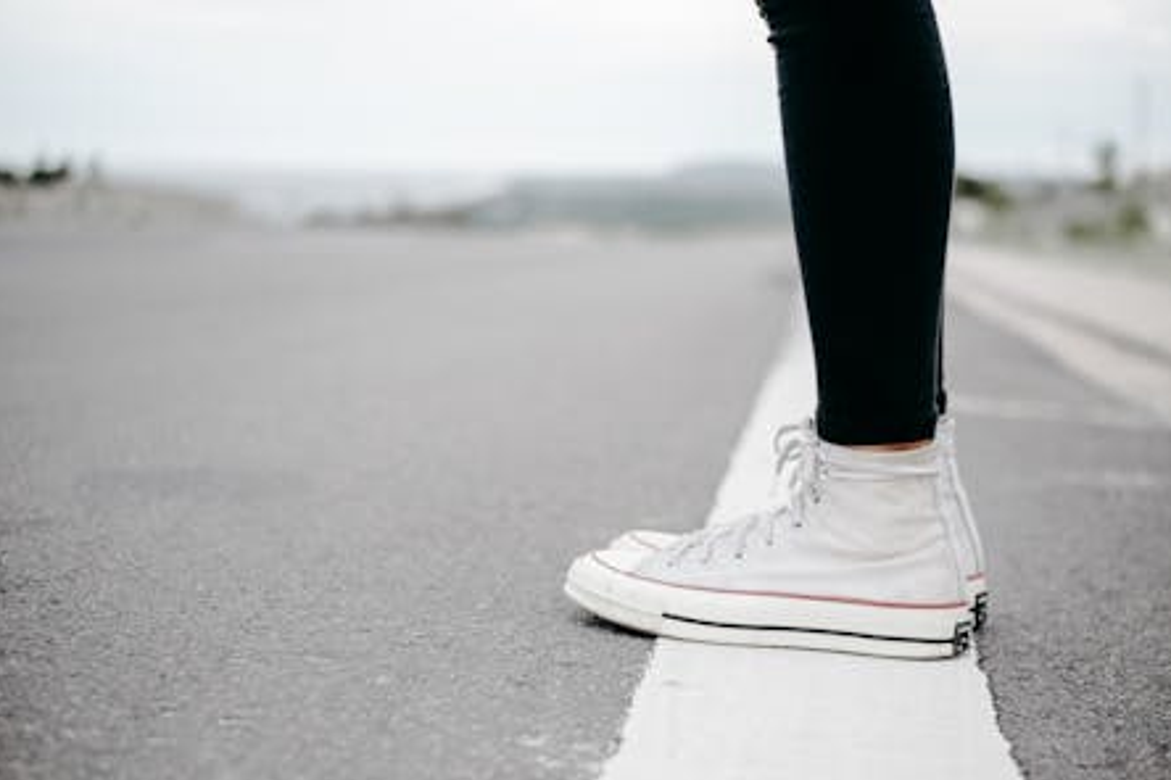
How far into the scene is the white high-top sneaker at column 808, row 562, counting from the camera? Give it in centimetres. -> ~121.7 centimetres
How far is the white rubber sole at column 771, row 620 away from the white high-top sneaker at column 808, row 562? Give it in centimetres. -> ~4.9 centimetres
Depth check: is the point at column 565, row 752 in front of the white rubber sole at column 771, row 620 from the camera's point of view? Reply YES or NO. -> YES
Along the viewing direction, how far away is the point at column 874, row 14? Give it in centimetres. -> ~113.1 centimetres
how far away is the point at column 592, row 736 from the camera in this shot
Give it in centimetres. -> ~104.5 centimetres
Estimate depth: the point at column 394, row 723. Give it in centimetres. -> ~104.7 centimetres
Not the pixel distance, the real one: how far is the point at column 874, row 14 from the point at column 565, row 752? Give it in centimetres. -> ~49.9 centimetres
